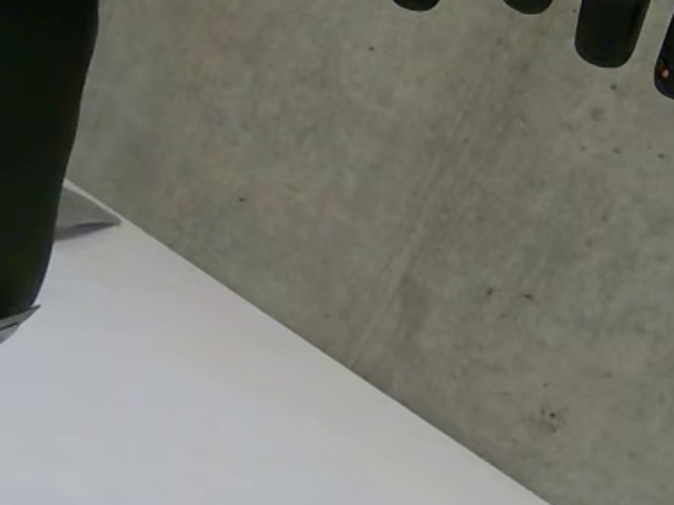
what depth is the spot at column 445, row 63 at Around 712 millimeters
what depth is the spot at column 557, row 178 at Around 662 millimeters
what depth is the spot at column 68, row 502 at Around 401 millimeters
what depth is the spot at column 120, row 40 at Around 911 millimeters
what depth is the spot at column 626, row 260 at Around 633 millimeters
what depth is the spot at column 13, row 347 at Around 524 millimeters
